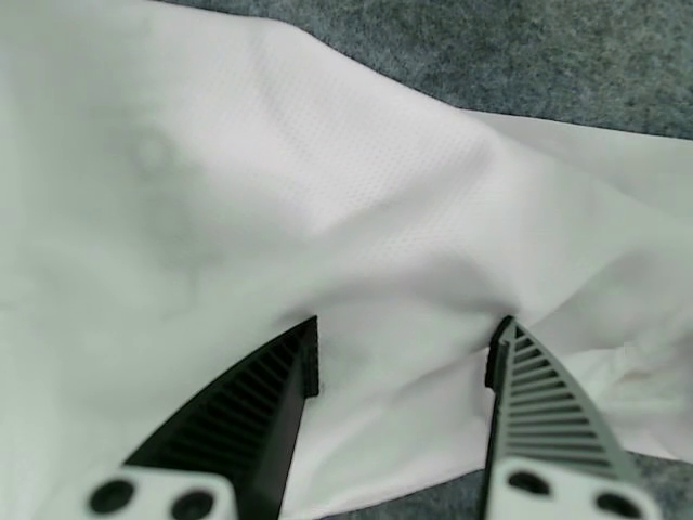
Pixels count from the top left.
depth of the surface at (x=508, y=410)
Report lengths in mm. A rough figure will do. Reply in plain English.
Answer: It's roughly 98 mm from the lens.
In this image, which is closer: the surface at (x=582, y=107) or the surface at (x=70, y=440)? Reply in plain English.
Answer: The surface at (x=70, y=440) is closest.
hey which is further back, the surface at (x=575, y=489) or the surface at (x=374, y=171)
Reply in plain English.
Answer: Looks like the surface at (x=374, y=171).
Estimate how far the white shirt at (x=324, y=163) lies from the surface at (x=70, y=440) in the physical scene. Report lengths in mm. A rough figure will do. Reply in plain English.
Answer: They're about 104 mm apart.
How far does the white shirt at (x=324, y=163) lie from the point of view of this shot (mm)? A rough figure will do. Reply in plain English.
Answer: Depth: 139 mm.
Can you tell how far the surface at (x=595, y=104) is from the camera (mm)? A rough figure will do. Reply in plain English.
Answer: 158 mm or so.
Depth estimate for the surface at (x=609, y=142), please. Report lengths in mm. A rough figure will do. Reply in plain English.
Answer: Looks like 156 mm.
